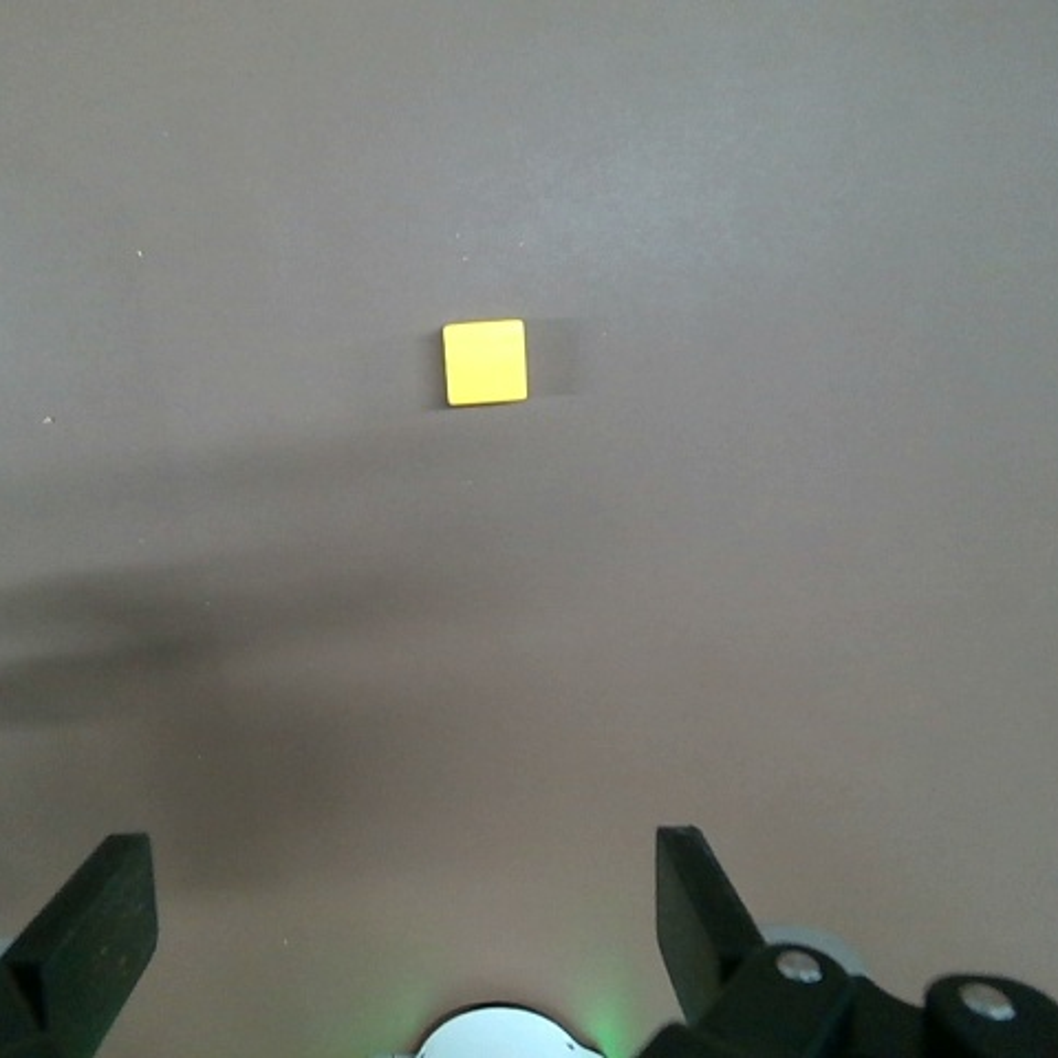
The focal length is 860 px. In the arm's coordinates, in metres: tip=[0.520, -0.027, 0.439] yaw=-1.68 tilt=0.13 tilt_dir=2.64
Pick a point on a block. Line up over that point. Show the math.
Block: at (486, 362)
Going straight down, the gripper lands at: (472, 465)
Gap right in the image: about 0.010 m
Gap up in the image: about 0.073 m
Image right, in the arm's axes = (cos(yaw), sin(yaw)) = (cos(-1.68), sin(-1.68)) = (-0.109, -0.994)
Image up, in the arm's axes = (-sin(yaw), cos(yaw)) = (0.994, -0.109)
Move = gap right * image right + gap up * image up = 0.010 * (-0.109, -0.994) + 0.073 * (0.994, -0.109) = (0.071, -0.018) m
Goal = tip + move = (0.520, -0.027) + (0.071, -0.018) = (0.591, -0.045) m
Length of the move = sqrt(0.071^2 + (-0.018)^2) = 0.073 m
Lined up already (within 0.02 m)? 0.073 >= 0.02, so no
